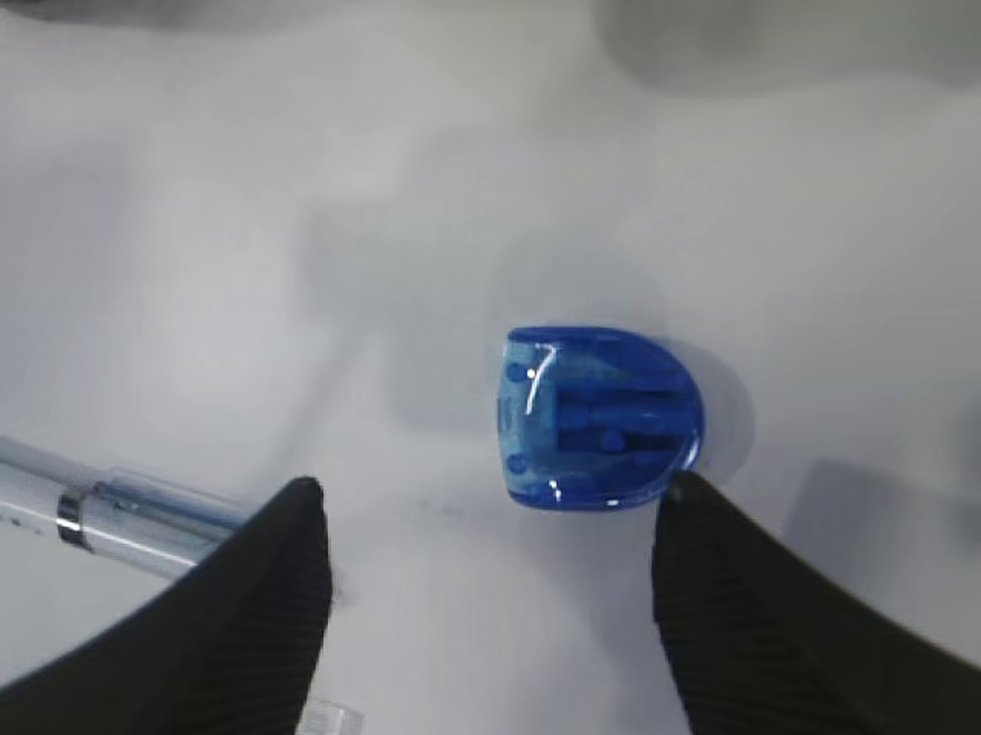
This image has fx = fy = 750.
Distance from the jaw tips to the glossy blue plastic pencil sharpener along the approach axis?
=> That'd be 0.030 m.
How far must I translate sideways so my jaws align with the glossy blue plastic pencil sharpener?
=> Should be 0.024 m right.
